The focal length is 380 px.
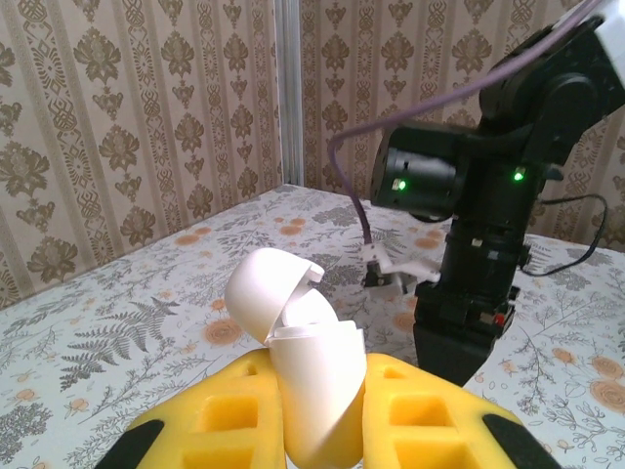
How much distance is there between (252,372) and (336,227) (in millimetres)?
626

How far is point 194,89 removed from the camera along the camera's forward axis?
0.701m

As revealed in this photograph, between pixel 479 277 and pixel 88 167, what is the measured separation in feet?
1.862

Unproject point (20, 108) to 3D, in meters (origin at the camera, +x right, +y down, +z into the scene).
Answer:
(-0.384, -0.163, 0.488)

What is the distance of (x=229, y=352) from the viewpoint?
41.4 centimetres

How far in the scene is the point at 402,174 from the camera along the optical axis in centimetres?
27.5

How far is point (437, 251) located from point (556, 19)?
407 millimetres

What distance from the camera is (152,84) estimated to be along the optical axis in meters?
0.630

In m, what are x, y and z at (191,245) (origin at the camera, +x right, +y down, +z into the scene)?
(-0.210, 0.018, 0.642)

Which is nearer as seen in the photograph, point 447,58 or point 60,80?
point 60,80

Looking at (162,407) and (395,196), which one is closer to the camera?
(162,407)

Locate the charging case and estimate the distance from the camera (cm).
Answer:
(312, 376), 7.3 cm

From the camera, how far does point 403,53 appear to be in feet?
2.413

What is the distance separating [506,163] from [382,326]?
246 millimetres

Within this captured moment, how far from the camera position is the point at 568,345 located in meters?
0.415

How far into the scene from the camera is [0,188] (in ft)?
1.606

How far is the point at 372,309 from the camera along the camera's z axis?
0.481 metres

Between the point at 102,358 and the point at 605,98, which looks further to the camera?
the point at 102,358
